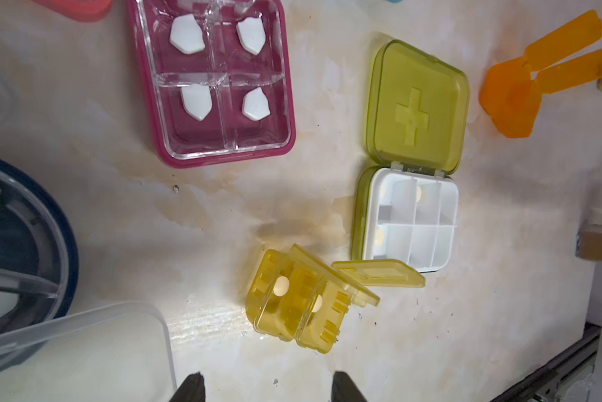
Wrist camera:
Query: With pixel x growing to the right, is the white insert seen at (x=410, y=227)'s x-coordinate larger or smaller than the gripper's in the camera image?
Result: Larger
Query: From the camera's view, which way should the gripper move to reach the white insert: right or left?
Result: Right
